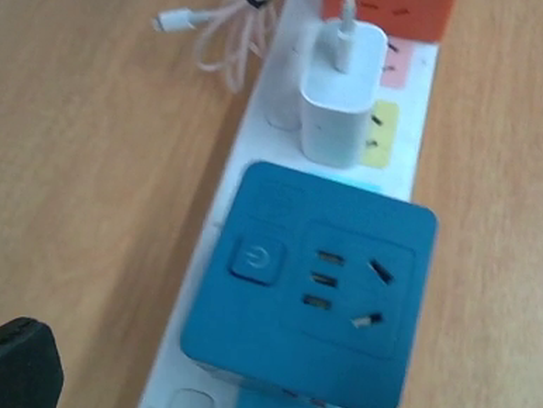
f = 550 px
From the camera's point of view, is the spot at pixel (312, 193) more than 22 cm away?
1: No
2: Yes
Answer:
1: No
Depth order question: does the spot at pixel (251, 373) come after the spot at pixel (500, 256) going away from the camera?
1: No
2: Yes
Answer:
1: No
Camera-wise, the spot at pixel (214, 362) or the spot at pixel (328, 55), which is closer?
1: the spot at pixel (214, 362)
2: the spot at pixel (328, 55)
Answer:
1: the spot at pixel (214, 362)
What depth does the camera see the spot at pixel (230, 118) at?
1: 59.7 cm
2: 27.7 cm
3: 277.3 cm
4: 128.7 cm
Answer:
2: 27.7 cm
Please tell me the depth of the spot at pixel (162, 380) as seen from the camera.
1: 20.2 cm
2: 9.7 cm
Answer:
1: 20.2 cm
